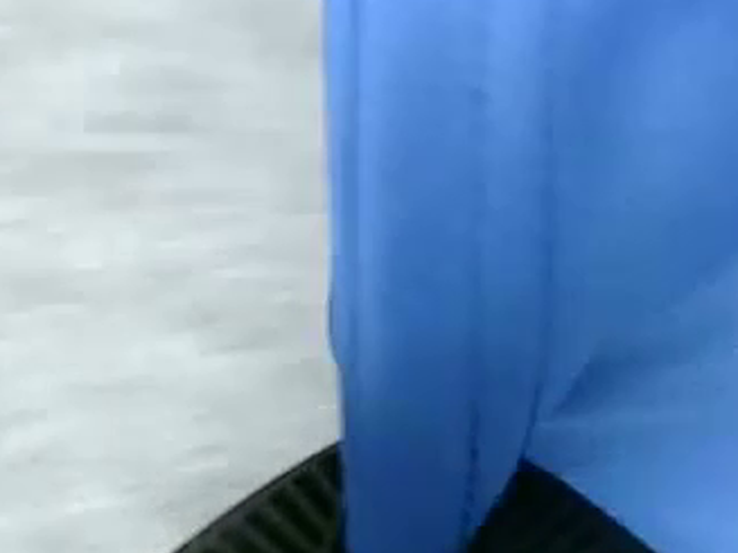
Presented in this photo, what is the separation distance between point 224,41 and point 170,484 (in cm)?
7.4

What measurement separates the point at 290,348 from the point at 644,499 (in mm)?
54

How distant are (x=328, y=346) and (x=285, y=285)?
1.2 centimetres

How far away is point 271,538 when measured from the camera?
0.343ft

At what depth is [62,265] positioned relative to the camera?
0.144 meters

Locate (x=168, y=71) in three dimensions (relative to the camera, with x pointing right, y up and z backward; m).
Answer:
(-0.024, 0.025, -0.127)

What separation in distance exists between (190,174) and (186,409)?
0.130 feet

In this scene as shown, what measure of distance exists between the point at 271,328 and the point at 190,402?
0.019 m

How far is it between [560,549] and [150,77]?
0.242 feet

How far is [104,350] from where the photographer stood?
0.151m

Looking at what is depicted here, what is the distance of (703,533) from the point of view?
14.1 cm

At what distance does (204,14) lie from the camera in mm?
123

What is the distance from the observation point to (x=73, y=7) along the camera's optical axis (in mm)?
123

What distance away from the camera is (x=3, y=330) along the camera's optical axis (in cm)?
15.1

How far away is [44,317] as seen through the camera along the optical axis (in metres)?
0.149

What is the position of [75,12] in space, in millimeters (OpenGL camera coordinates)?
(-34, 31, -124)

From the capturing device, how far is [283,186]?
135 millimetres

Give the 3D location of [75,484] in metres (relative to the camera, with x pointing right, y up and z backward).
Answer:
(-0.045, -0.032, -0.166)
